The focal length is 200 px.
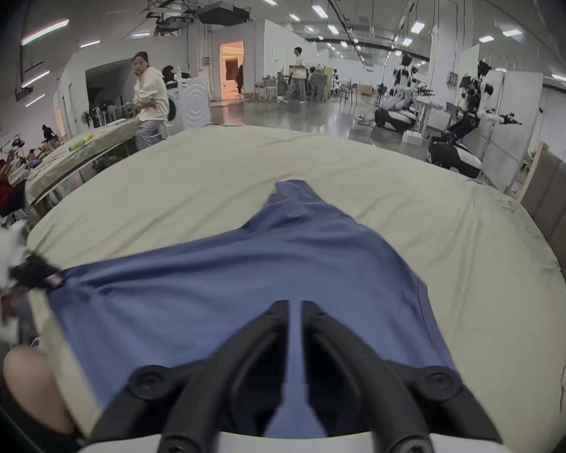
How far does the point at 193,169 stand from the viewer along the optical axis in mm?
550

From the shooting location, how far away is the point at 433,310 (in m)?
0.216

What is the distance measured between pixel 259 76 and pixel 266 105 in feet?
6.559

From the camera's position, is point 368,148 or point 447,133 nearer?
point 368,148

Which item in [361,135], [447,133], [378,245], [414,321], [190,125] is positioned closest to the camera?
[414,321]

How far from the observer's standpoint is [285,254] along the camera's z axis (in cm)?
29.6

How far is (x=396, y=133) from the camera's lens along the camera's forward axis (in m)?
2.957

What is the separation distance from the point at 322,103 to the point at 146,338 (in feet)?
21.826

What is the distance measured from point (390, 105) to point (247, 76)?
544.6 cm

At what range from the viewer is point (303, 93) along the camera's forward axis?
5509 millimetres

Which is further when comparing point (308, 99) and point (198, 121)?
point (308, 99)

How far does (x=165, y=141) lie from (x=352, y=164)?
3.016 ft

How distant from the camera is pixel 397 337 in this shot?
0.637 feet

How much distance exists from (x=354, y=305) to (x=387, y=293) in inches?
2.16

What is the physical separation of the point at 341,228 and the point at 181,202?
14.06 inches

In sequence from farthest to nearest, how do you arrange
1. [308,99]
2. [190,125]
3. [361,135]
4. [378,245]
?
[308,99]
[361,135]
[190,125]
[378,245]

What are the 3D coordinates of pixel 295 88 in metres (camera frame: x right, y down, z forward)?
(0.367, -4.651, 5.528)

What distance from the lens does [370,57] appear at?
4.615 m

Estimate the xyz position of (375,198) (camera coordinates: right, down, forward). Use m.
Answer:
(0.225, -0.069, 0.438)

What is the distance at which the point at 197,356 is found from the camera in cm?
18.6

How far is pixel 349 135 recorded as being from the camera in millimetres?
2585

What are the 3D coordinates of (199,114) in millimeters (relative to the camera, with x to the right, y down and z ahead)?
(-1226, -1593, 2352)

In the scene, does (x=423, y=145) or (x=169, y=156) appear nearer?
(x=169, y=156)
